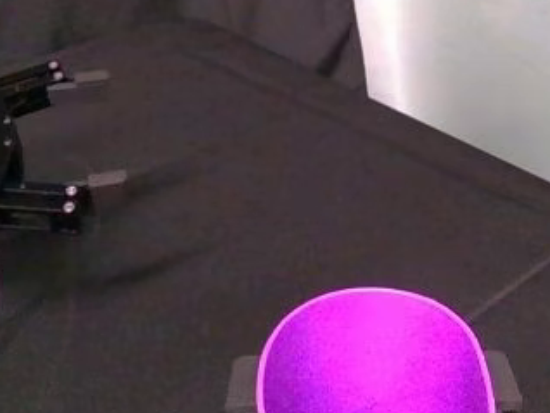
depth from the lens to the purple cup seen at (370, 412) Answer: Roughly 176 mm.
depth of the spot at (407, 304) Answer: Roughly 164 mm.
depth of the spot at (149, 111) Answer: Roughly 625 mm.
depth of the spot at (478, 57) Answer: Roughly 855 mm.
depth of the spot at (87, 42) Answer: Roughly 799 mm.
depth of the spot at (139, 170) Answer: Roughly 537 mm.
